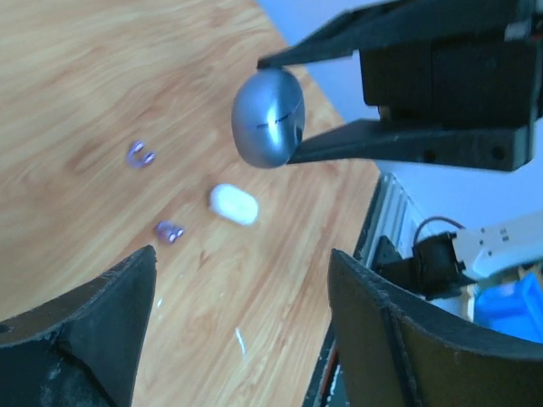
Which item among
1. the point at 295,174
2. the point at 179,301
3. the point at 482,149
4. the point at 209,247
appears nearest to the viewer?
the point at 482,149

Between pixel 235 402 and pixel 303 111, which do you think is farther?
pixel 235 402

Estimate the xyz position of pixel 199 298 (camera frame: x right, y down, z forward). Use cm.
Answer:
(-7.6, 10.0, 40.7)

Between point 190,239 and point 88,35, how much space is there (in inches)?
10.14

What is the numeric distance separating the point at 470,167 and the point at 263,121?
0.368 ft

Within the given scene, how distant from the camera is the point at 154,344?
13.84 inches

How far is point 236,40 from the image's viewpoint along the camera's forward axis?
2.140 ft

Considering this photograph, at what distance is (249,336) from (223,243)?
4.33 inches

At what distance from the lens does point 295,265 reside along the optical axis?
1.769 ft

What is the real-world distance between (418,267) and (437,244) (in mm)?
47

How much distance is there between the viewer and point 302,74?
77.5 centimetres

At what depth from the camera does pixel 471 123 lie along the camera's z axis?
218 millimetres

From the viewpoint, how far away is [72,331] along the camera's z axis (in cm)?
7.2

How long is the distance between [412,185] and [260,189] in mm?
497

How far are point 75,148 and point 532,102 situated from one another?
35.8cm

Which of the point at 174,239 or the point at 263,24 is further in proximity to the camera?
the point at 263,24

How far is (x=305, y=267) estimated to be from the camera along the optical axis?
553 mm

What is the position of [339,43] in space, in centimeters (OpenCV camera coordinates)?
(3.4, -8.1, 20.2)

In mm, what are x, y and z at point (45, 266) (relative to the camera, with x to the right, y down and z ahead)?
(-186, 51, 308)

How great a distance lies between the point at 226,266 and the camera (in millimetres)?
448

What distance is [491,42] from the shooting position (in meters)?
0.20

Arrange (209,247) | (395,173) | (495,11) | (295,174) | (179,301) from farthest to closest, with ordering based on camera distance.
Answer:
(395,173) > (295,174) > (209,247) > (179,301) > (495,11)

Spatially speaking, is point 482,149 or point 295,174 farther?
point 295,174
